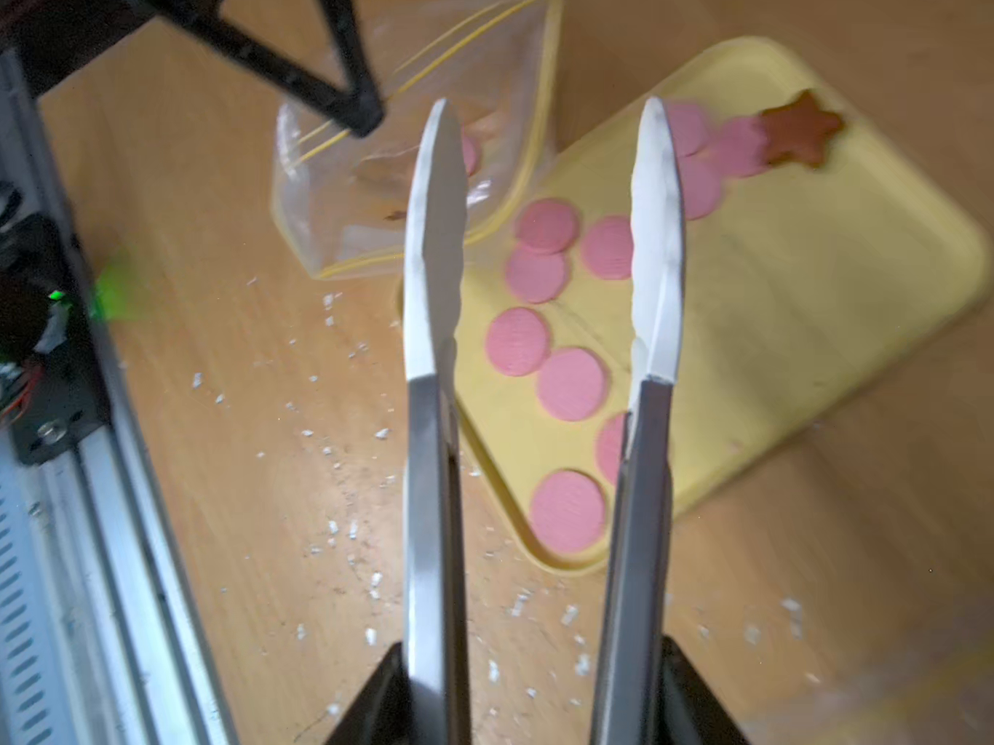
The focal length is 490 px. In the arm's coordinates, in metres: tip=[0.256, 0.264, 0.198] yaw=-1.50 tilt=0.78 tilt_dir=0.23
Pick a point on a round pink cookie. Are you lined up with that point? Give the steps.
Round pink cookie: pixel (566, 503)
Going straight down, the gripper lands at: (573, 589)
Gap right in the picture ≈ -0.003 m
Gap up in the picture ≈ 0.043 m
Picture right, in the arm's axes = (cos(yaw), sin(yaw)) = (cos(-1.50), sin(-1.50)) = (0.071, -0.997)
Picture up, in the arm's axes = (-sin(yaw), cos(yaw)) = (0.997, 0.071)
Move = gap right · picture right + gap up · picture up = -0.003 · (0.071, -0.997) + 0.043 · (0.997, 0.071) = (0.043, 0.006) m
Target = tip + move = (0.256, 0.264) + (0.043, 0.006) = (0.299, 0.270) m
Length of the move = √(0.043² + 0.006²) = 0.043 m
Lined up (within 0.02 m)? 0.043 ≥ 0.02, so no
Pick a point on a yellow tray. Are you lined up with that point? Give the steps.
Yellow tray: pixel (838, 260)
Going straight down, the gripper lands at: (573, 589)
Gap right in the picture ≈ 0.163 m
Gap up in the picture ≈ 0.174 m
Picture right, in the arm's axes = (cos(yaw), sin(yaw)) = (cos(-1.50), sin(-1.50)) = (0.071, -0.997)
Picture up, in the arm's axes = (-sin(yaw), cos(yaw)) = (0.997, 0.071)
Move = gap right · picture right + gap up · picture up = 0.163 · (0.071, -0.997) + 0.174 · (0.997, 0.071) = (0.185, -0.150) m
Target = tip + move = (0.256, 0.264) + (0.185, -0.150) = (0.441, 0.114) m
Length of the move = √(0.185² + (-0.150)²) = 0.238 m
Lined up (within 0.02 m)? 0.238 ≥ 0.02, so no
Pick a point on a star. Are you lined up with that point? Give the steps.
Star: pixel (799, 127)
Going straight down, the gripper lands at: (573, 589)
Gap right in the picture ≈ 0.148 m
Gap up in the picture ≈ 0.254 m
Picture right, in the arm's axes = (cos(yaw), sin(yaw)) = (cos(-1.50), sin(-1.50)) = (0.071, -0.997)
Picture up, in the arm's axes = (-sin(yaw), cos(yaw)) = (0.997, 0.071)
Move = gap right · picture right + gap up · picture up = 0.148 · (0.071, -0.997) + 0.254 · (0.997, 0.071) = (0.264, -0.130) m
Target = tip + move = (0.256, 0.264) + (0.264, -0.130) = (0.520, 0.134) m
Length of the move = √(0.264² + (-0.130)²) = 0.294 m
Lined up (within 0.02 m)? 0.294 ≥ 0.02, so no
